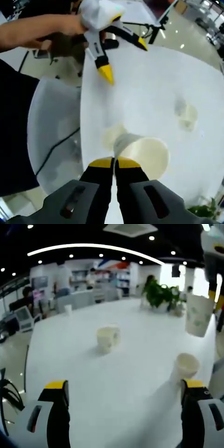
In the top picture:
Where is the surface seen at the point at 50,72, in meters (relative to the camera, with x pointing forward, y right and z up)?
(1.248, -0.971, 0.617)

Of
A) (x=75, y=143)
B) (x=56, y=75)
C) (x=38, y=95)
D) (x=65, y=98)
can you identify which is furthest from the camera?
(x=56, y=75)

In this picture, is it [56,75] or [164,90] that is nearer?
[164,90]

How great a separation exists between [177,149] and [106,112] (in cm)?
34.4

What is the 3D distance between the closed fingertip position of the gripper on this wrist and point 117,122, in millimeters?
229

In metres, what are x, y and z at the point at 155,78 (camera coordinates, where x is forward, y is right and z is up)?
(0.383, 0.186, 0.143)

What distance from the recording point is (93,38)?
0.507 feet

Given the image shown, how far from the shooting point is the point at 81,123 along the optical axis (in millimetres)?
354

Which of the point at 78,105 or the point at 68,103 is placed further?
the point at 78,105

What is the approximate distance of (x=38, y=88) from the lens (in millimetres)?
222

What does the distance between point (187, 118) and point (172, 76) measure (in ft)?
0.73

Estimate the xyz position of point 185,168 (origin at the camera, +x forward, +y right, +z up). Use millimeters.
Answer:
(324, 359, -274)

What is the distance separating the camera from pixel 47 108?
25.5cm

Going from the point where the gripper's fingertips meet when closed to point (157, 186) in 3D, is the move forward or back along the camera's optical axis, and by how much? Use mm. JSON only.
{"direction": "back", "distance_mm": 77}

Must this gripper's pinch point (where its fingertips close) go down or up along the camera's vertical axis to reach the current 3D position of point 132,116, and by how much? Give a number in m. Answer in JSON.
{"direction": "up", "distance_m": 0.041}

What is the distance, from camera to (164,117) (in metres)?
0.36

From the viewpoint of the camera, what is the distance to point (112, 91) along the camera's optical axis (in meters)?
0.37

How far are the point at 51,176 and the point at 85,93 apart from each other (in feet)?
1.13

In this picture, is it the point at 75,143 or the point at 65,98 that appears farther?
the point at 75,143

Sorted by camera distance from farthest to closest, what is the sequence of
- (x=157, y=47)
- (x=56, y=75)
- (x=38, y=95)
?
(x=56, y=75) > (x=157, y=47) > (x=38, y=95)

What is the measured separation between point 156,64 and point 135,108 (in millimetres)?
246

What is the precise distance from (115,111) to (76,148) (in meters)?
0.22

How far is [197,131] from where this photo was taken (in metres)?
0.35

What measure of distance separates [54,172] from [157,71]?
0.59 metres

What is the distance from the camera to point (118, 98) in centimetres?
36.8

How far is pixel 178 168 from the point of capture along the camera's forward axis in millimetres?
326

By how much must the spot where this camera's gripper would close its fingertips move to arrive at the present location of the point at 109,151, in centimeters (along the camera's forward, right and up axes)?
(21.3, -2.0, -8.5)
